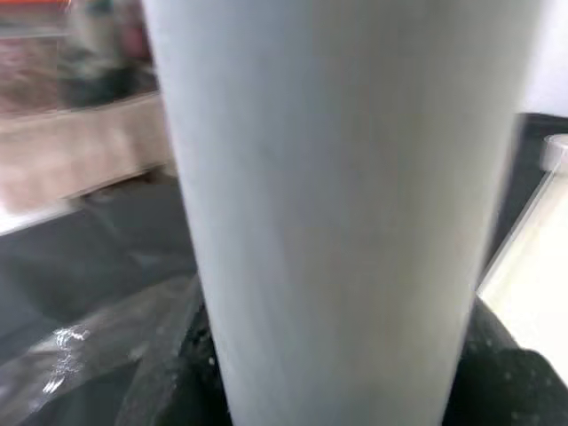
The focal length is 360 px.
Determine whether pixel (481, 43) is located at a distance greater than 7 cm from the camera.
no

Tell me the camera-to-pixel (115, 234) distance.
39 cm

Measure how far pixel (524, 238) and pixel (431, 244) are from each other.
30 cm

